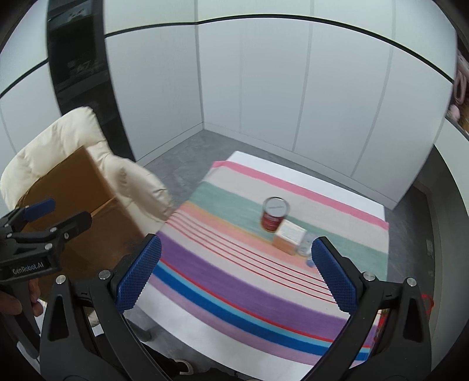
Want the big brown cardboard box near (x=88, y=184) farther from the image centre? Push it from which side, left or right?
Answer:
right
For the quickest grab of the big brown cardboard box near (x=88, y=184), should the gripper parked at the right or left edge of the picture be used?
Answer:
left
